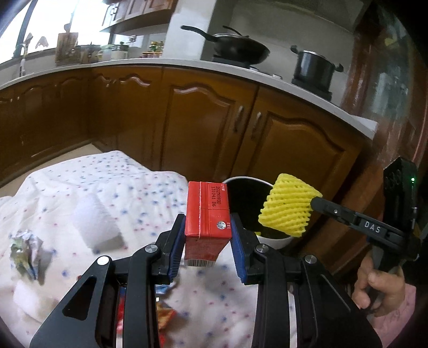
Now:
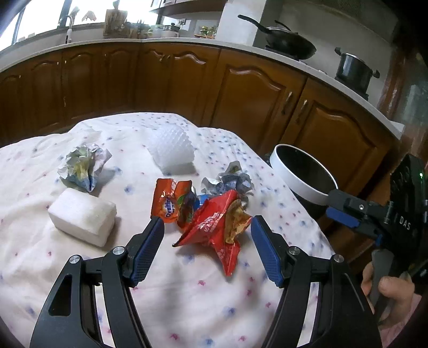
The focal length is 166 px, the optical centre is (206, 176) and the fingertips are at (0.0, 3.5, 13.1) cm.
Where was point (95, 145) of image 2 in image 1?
[27, 232]
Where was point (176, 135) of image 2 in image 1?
[94, 210]
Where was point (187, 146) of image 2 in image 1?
[107, 222]
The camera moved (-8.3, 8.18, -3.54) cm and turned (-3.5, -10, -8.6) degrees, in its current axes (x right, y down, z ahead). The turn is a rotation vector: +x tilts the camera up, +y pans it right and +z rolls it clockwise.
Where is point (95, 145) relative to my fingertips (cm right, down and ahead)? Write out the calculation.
Match in image 1: (27, 232)
Lens distortion: too large to triangulate
Estimated depth ~ 20.7 cm
Right of the camera ~ -16.9 cm
Down from the camera ~ -4.6 cm
From the fingertips = (right, down, depth) - fingertips = (-16.9, -4.6, 20.7) - (0.0, 3.5, 13.1) = (-16.9, -8.1, 7.6) cm
Between the fingers? no
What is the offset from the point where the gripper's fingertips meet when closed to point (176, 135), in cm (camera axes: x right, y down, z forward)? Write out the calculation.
Match in image 1: (94, 210)
Lens distortion: too large to triangulate
Estimated depth ~ 24.9 cm
Right of the camera ~ -4.6 cm
Down from the camera ~ -6.3 cm
From the fingertips = (right, down, depth) - fingertips = (-4.6, -6.3, 24.9) - (0.0, 3.5, 13.1) = (-4.6, -9.8, 11.8) cm
Between the fingers? no
